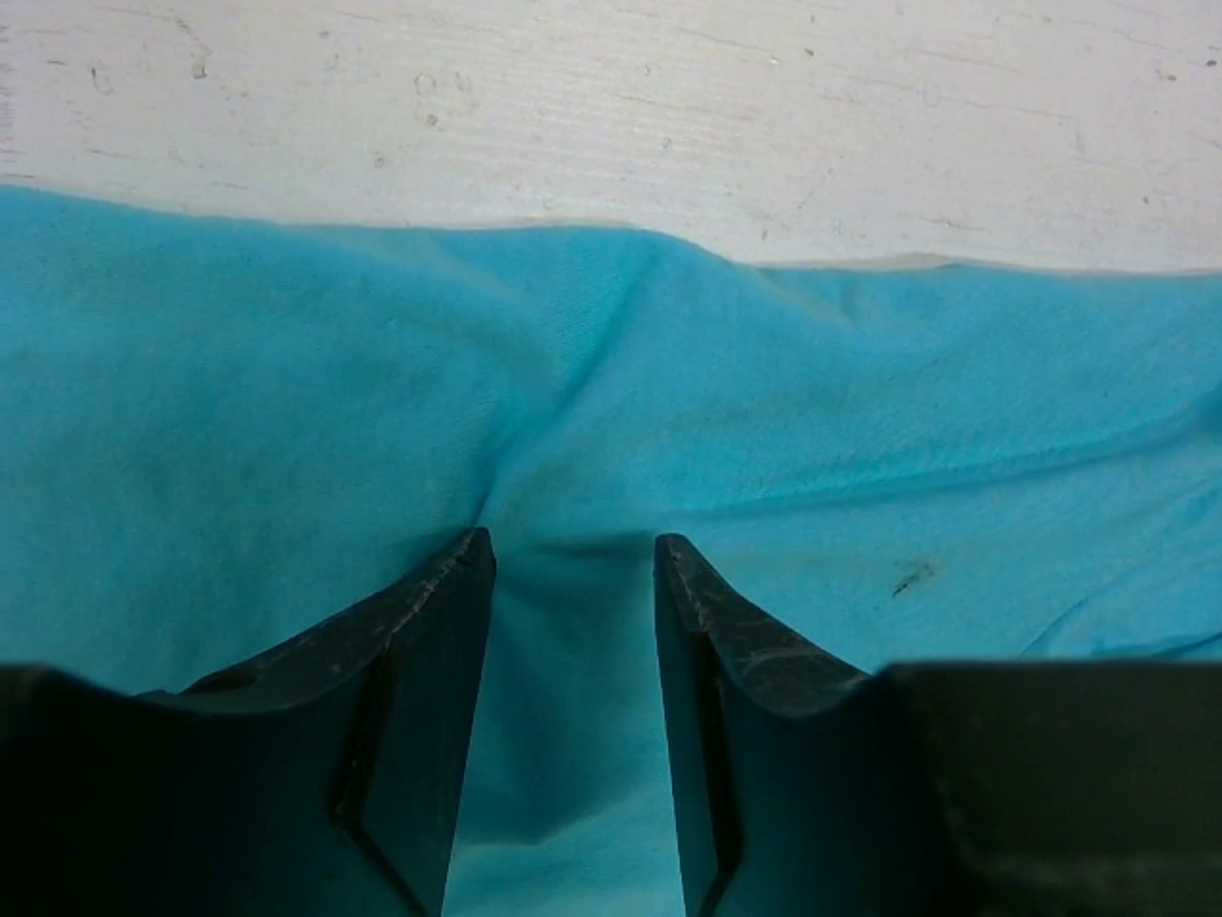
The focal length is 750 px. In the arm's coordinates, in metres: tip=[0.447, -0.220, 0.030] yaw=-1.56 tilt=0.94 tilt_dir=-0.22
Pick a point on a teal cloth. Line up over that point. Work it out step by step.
Teal cloth: at (948, 459)
Going straight down, the gripper lands at: (563, 547)
Offset right in the picture: about 0.094 m
Offset up in the picture: about 0.019 m
Picture right, in the arm's axes = (cos(yaw), sin(yaw)) = (cos(-1.56), sin(-1.56)) = (0.011, -1.000)
Picture up, in the arm's axes = (-sin(yaw), cos(yaw)) = (1.000, 0.011)
Move = offset right * picture right + offset up * picture up = 0.094 * (0.011, -1.000) + 0.019 * (1.000, 0.011) = (0.020, -0.094) m
Goal = tip + move = (0.447, -0.220) + (0.020, -0.094) = (0.467, -0.314) m
Length of the move = sqrt(0.020^2 + (-0.094)^2) = 0.096 m
Already lined up (within 0.02 m)? 0.096 >= 0.02, so no
